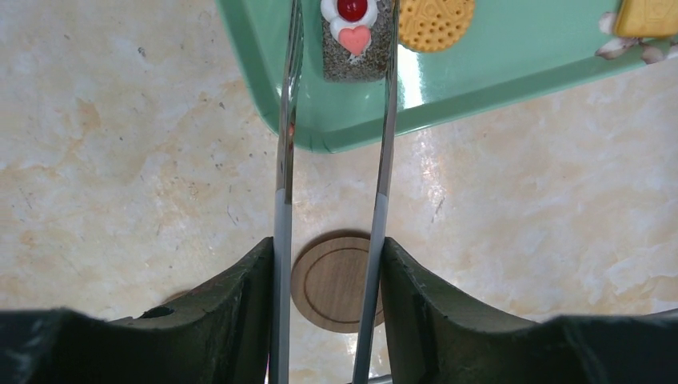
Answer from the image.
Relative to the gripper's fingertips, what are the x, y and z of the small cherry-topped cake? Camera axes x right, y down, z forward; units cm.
(1.0, -9.2, 0.6)
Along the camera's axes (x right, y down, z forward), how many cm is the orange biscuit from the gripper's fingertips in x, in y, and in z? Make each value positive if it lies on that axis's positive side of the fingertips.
(5.9, -12.0, 4.7)
